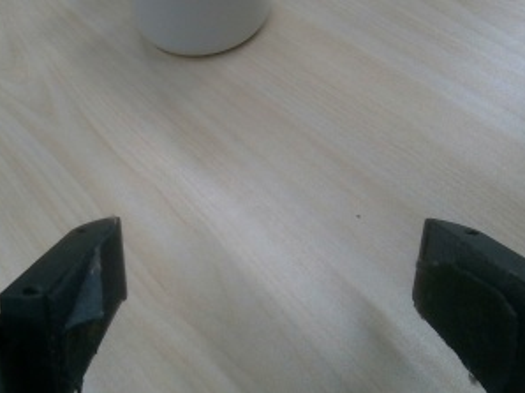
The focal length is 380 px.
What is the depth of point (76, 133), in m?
0.174
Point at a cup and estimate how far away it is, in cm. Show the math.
Location: (191, 27)
Edges: (140, 28), (258, 28)
Apparent size = 258 - 140 = 118 px
Physical size ≈ 5.9 cm
Depth = focal length · physical size / apparent size = 380 · 5.9 / 118 = 19.0 cm
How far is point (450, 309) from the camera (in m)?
0.083
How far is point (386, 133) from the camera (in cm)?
15.8
